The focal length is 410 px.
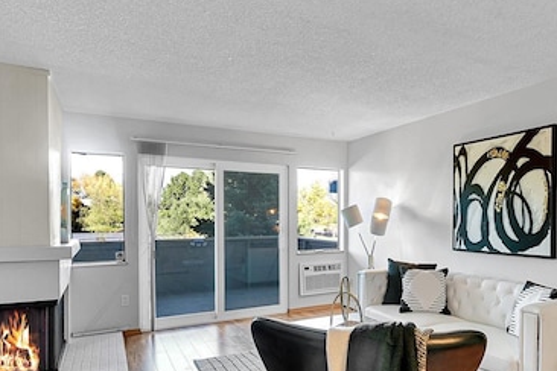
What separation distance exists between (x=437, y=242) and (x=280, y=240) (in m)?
2.27

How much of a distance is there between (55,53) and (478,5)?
9.23ft

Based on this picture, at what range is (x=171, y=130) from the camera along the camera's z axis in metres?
5.40

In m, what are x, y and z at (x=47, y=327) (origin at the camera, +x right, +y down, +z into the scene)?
(-1.80, 1.16, 3.55)

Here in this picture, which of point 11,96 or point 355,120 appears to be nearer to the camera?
point 11,96

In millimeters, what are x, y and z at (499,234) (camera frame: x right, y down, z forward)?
(2025, 449, 3422)

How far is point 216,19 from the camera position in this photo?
2.58 metres

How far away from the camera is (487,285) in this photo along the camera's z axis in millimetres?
3277

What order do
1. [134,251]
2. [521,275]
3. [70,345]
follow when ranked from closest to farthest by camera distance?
1. [521,275]
2. [70,345]
3. [134,251]

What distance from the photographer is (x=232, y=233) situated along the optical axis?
5.49 metres

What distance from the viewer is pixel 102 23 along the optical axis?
8.99ft

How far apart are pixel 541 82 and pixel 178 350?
424 centimetres

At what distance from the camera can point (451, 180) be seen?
416cm

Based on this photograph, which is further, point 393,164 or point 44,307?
point 393,164

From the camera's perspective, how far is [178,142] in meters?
5.33

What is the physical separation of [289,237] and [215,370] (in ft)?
8.12

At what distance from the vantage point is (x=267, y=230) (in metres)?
5.71

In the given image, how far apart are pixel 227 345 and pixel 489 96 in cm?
363

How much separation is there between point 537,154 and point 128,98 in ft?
12.4

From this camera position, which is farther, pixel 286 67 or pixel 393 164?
pixel 393 164

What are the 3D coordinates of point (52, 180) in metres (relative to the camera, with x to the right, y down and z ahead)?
(-1.78, -0.01, 3.74)

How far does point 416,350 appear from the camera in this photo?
117 cm

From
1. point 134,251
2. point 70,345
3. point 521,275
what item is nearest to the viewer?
point 521,275
